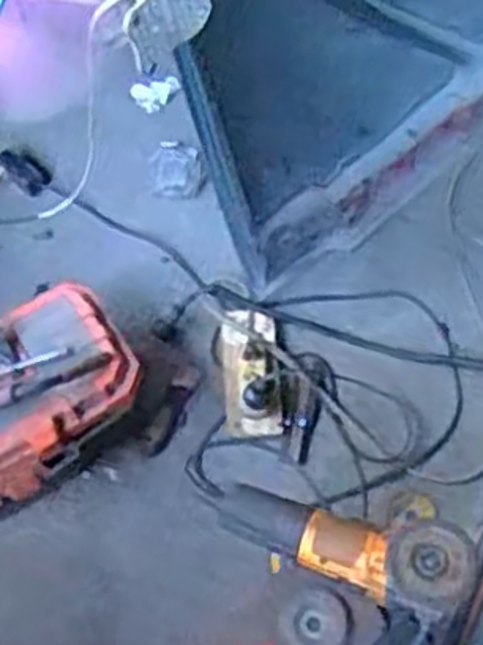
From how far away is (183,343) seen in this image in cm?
157.7

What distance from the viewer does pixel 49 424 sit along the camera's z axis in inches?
52.15

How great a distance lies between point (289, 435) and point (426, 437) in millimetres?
213

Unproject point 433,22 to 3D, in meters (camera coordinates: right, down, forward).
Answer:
(0.308, -0.481, 1.526)

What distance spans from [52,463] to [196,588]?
0.823ft

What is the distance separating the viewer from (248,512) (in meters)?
1.167

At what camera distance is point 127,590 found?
4.588ft

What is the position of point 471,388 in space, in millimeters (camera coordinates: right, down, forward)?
(358, 101, 1542)

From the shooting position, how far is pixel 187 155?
1.654 m

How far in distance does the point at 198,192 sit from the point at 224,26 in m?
0.398

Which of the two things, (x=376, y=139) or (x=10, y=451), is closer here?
(x=10, y=451)

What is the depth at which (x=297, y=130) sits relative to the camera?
147.5 cm

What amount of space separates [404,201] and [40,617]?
84.0cm

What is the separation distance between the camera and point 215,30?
50.66 inches

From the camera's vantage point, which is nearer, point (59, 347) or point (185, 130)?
point (59, 347)

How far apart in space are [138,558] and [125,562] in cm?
1.7

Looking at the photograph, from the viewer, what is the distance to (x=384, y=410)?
1526 millimetres

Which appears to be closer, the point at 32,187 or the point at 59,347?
the point at 59,347

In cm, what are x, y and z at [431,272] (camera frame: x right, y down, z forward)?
(31.8, -8.3, 163.5)

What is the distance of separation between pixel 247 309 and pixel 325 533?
1.689 ft

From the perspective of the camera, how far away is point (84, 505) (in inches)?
58.09
